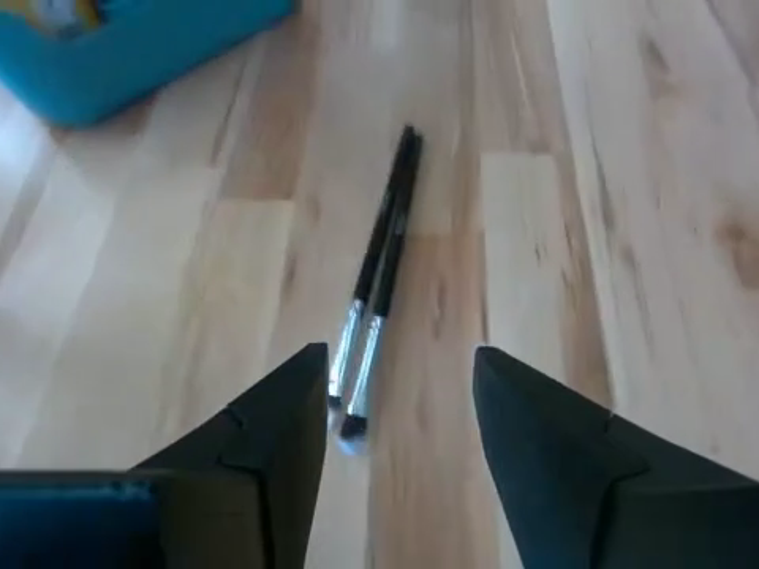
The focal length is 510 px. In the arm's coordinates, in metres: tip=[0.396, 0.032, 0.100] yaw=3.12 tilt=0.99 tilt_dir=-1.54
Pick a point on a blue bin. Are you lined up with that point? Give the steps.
Blue bin: at (81, 76)
Going straight down, the gripper lands at: (409, 488)
Error right in the picture ~ -0.150 m
Error up in the picture ~ 0.185 m
Picture right, in the arm's axes = (cos(yaw), sin(yaw)) = (cos(3.12), sin(3.12)) = (-1.000, 0.022)
Picture up, in the arm's axes = (-sin(yaw), cos(yaw)) = (-0.022, -1.000)
Move = error right * picture right + error up * picture up = -0.150 * (-1.000, 0.022) + 0.185 * (-0.022, -1.000) = (0.146, -0.188) m
Target = tip + move = (0.396, 0.032) + (0.146, -0.188) = (0.542, -0.156) m
Distance to move = sqrt(0.146**2 + (-0.188)**2) = 0.238 m
Lined up (within 0.02 m)? 0.238 >= 0.02, so no
